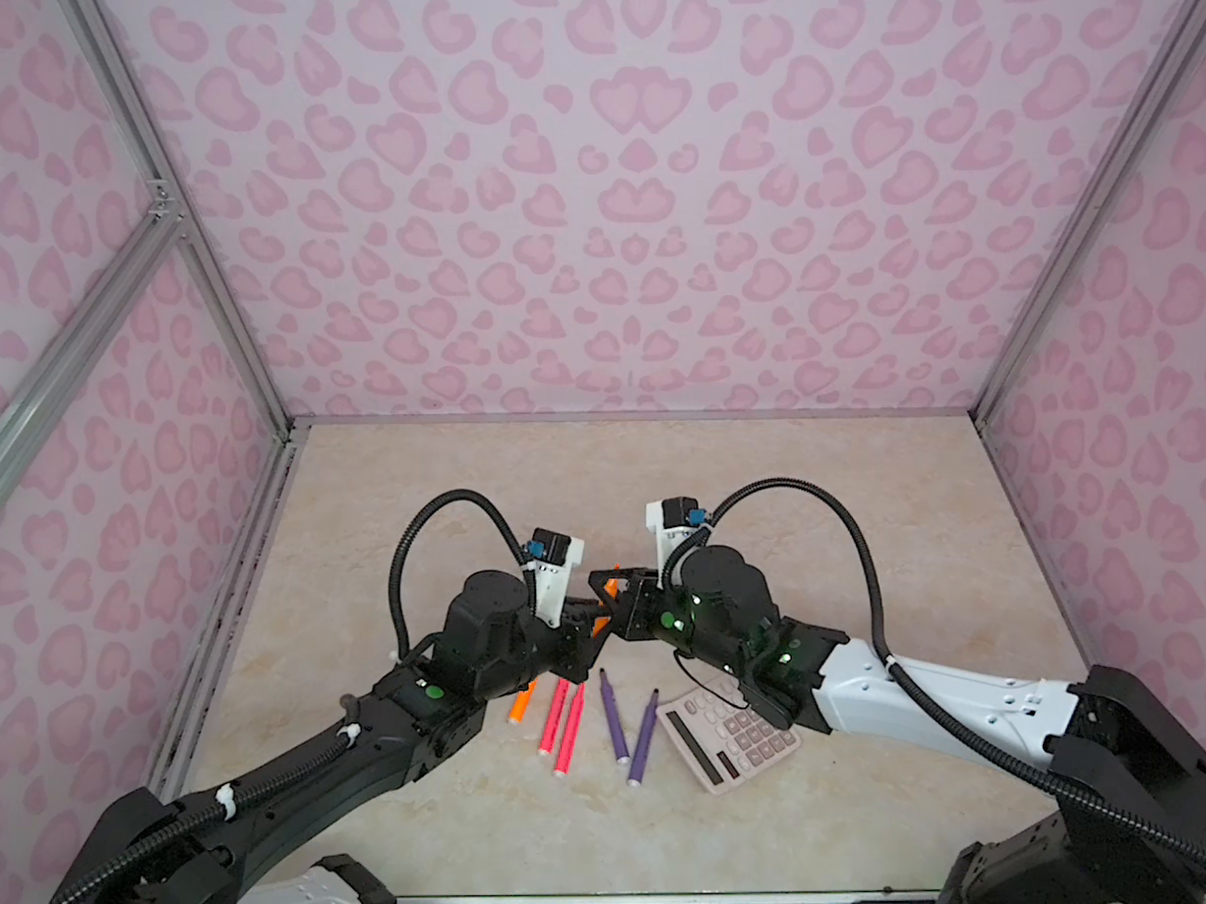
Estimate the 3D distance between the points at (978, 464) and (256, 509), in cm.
115.7
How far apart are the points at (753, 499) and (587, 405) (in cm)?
57.1
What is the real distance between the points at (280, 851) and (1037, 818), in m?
0.800
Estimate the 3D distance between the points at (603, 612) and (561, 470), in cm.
42.9
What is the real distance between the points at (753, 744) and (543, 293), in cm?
68.1
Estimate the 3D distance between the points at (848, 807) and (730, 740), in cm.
14.9
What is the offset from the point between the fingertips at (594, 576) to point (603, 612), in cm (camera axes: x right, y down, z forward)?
0.9, 3.3, -3.5
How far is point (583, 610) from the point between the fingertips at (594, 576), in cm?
7.7
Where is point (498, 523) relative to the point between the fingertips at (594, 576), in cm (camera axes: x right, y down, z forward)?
-9.1, -6.5, -11.5
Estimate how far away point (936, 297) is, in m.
1.099
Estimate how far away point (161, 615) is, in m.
0.957
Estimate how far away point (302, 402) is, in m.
1.249
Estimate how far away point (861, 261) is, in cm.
104.8
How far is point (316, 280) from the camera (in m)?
1.064
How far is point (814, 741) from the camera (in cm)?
88.2
